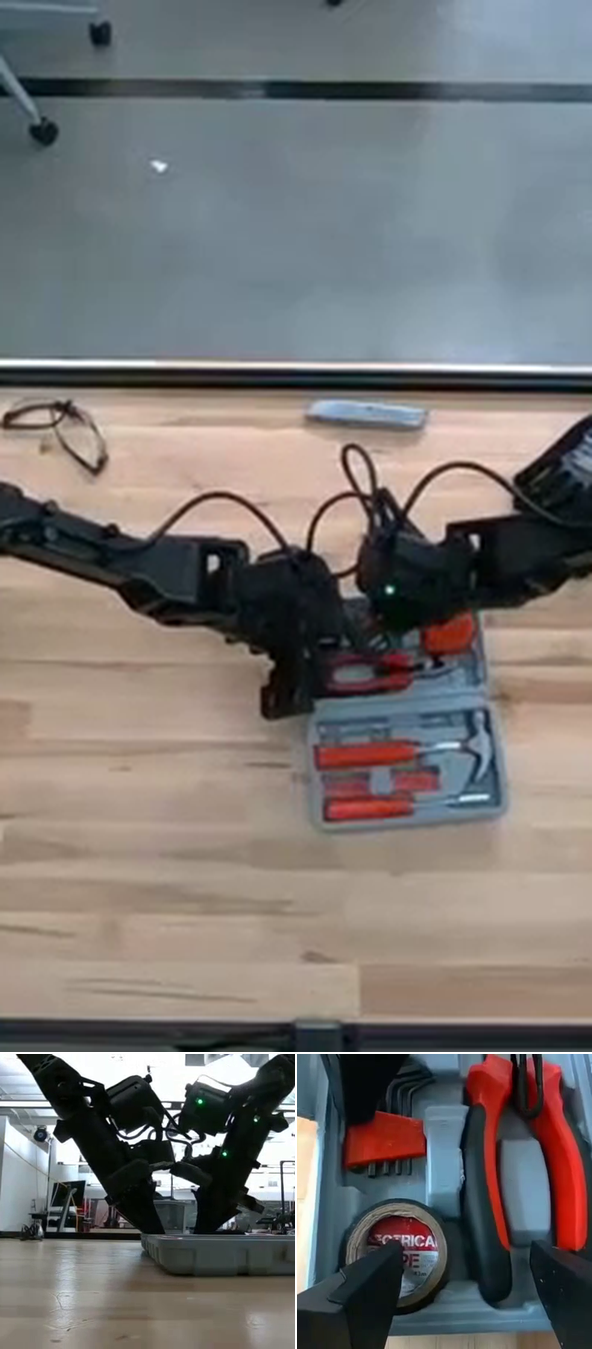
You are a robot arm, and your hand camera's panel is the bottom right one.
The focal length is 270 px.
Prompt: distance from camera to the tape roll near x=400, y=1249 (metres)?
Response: That's 0.100 metres.

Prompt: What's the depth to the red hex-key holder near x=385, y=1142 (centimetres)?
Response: Maybe 11.1 centimetres.

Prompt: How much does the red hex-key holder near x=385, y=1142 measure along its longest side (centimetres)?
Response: Somewhere around 3.3 centimetres.

